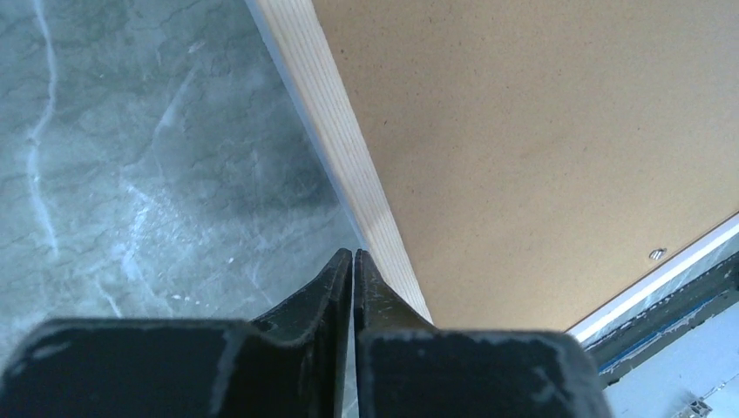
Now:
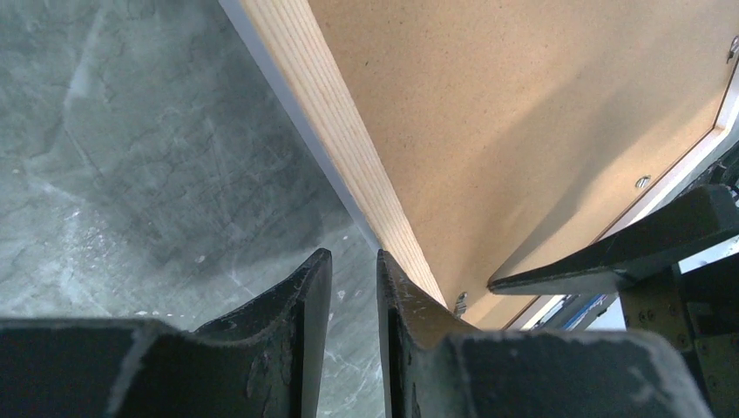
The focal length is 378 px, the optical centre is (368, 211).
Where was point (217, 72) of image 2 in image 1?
[267, 117]
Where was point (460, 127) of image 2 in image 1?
[465, 181]
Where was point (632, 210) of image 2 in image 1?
[644, 280]
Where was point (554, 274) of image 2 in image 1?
moved
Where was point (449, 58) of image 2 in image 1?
[458, 124]
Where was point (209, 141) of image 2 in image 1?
[252, 168]
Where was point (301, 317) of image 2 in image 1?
on the gripper
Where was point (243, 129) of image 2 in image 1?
[280, 162]
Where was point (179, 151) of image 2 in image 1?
[229, 173]
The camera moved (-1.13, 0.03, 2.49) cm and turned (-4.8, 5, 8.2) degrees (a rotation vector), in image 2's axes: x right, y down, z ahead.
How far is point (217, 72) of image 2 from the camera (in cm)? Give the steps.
Same point in image 1: (267, 117)
Lens distortion: small
Without the rotation = (267, 117) rotated by (4.8, -5, -8.2) degrees = (212, 98)
Shift in y = 98 - 72 = 26 px
Pixels from centre = 98 - 211 = -113 px
Depth = (focal length * move down - pixels from centre * move ahead) / shift = (378 * 0.03 - (-113) * 2.49) / 26 = (11.34 - (-281.37)) / 26 = 292.71 / 26 = 11.3 cm
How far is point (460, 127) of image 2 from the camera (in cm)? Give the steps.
Same point in image 1: (465, 181)
Lens distortion: small
Without the rotation = (465, 181) rotated by (4.8, -5, -8.2) degrees = (424, 139)
Shift in x = 424 - 460 = -36 px
Pixels from centre = 424 - 368 = 56 px
Depth = (focal length * move right - pixels from centre * move ahead) / shift = (378 * (-1.13) - 56 * 2.49) / (-36) = (-427.14 - 139.44) / (-36) = -566.58 / (-36) = 15.7 cm
